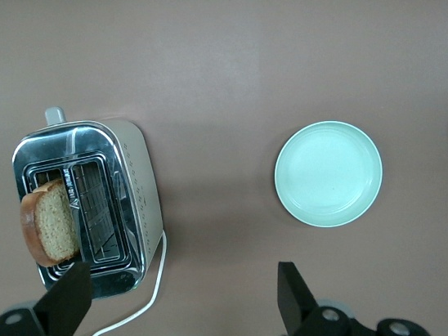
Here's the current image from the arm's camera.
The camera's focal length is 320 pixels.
Q1. Relative to the gripper's current aim, how far over and up or down is the toaster @ 100,159?
A1. left: 131 mm and up: 23 mm

Q2. Quick one: lateral offset from the jaws to the bread slice @ 47,221?
A2. left: 194 mm

Q3. What advance is still needed to bring the fingertips level with the bread slice @ 47,221?
A3. 238 mm

Q4. What forward distance along the gripper's pointing direction separates the fingertips from the toaster @ 100,159?
A4. 261 mm

